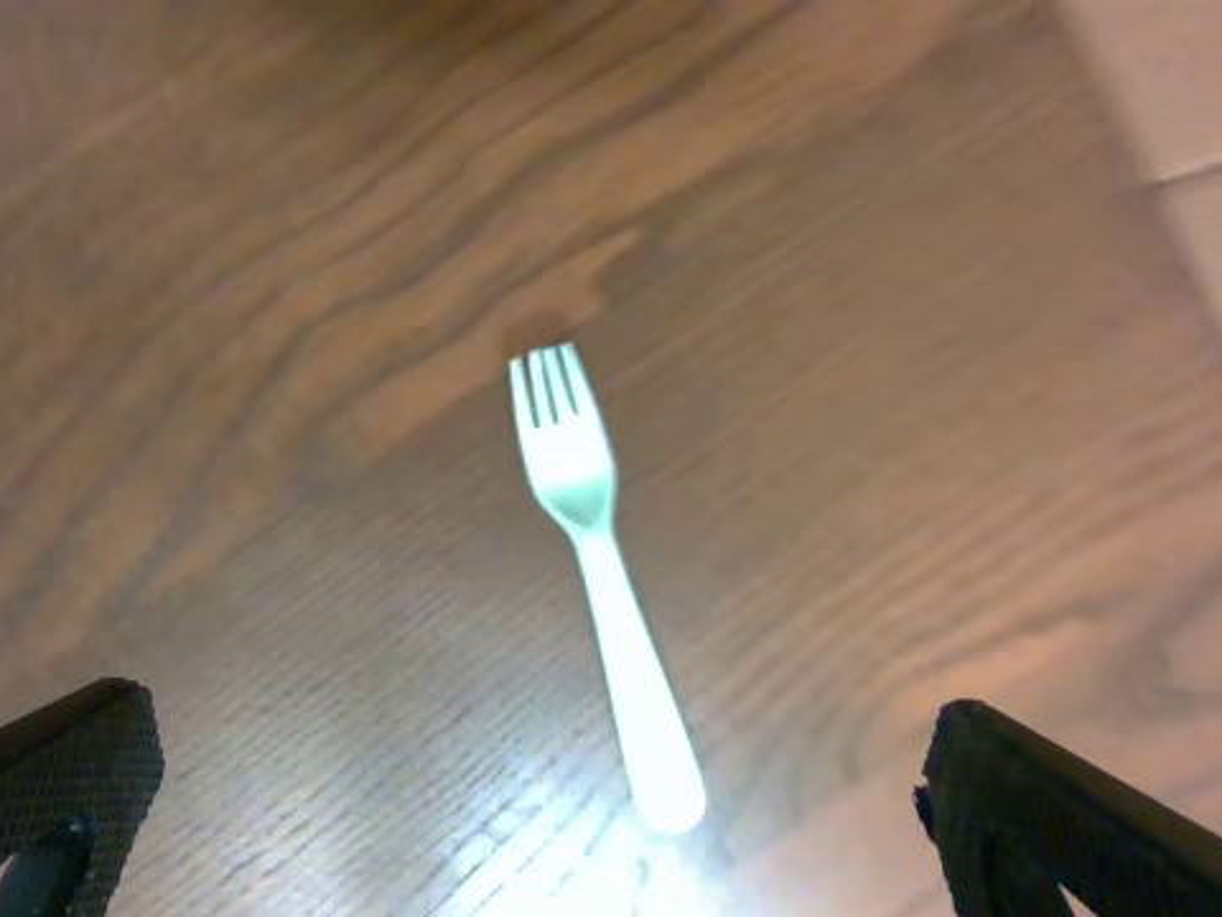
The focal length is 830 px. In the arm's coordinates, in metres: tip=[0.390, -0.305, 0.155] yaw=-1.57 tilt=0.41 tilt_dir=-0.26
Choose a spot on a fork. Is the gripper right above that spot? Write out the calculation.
Fork: at (568, 457)
Going straight down, the gripper lands at: (478, 547)
Error right in the picture ≈ 0.027 m
Error up in the picture ≈ 0.028 m
Picture right, in the arm's axes = (cos(yaw), sin(yaw)) = (cos(-1.57), sin(-1.57)) = (0.001, -1.000)
Picture up, in the arm's axes = (-sin(yaw), cos(yaw)) = (1.000, 0.001)
Move = error right · picture right + error up · picture up = 0.027 · (0.001, -1.000) + 0.028 · (1.000, 0.001) = (0.028, -0.027) m
New position = tip + move = (0.390, -0.305) + (0.028, -0.027) = (0.418, -0.332) m
Length of the move = √(0.028² + (-0.027)²) = 0.039 m
Lined up (within 0.02 m)? 0.039 ≥ 0.02, so no
